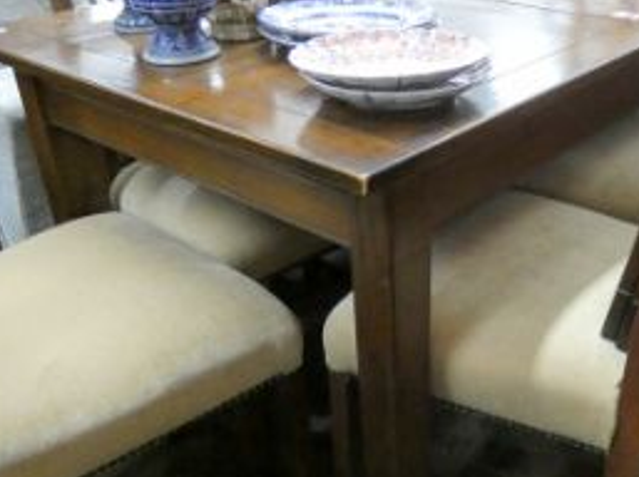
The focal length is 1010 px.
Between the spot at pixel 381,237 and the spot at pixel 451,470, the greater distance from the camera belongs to the spot at pixel 451,470.
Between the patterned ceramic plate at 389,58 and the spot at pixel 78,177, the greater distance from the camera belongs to the spot at pixel 78,177.
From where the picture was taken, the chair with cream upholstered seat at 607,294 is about 1.48 m away.
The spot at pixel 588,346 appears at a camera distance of 1.40 m.
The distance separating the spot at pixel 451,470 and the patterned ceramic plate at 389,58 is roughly 0.91 m.
